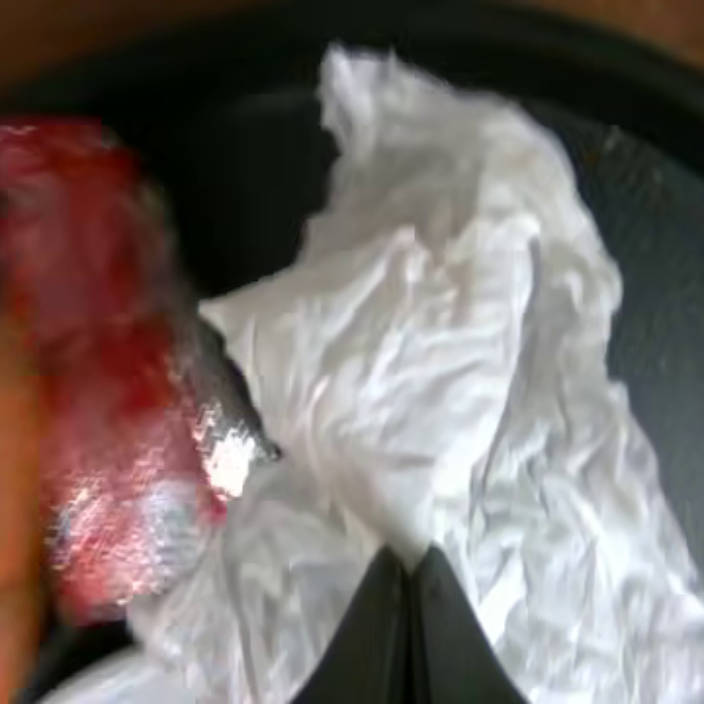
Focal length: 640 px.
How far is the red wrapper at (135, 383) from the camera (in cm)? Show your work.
Real span ≈ 11.5 cm
Endpoints: (80, 117), (175, 575)
Apparent span = √((175 − 80)² + (575 − 117)²) = 468 px
Depth = focal length × real span / apparent span = 640 × 11.5 / 468 = 15.7 cm
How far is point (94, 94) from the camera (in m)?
0.153
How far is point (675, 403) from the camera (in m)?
0.191
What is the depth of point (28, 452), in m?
0.154
